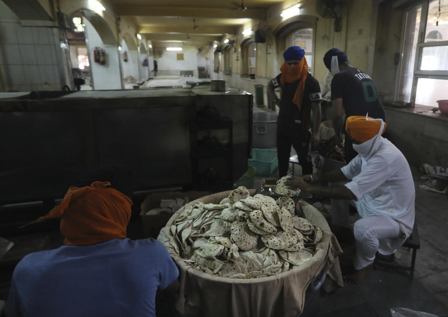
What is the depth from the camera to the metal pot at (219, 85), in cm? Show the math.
Edge pixels: (210, 85), (225, 85)
Physical span across the view ≈ 18.6 cm
Span in pixels = 225 - 210 = 15 px
Focal length ≈ 290 px
Depth = focal length × physical span / span in pixels = 290 × 18.6 / 15 = 359.6 cm
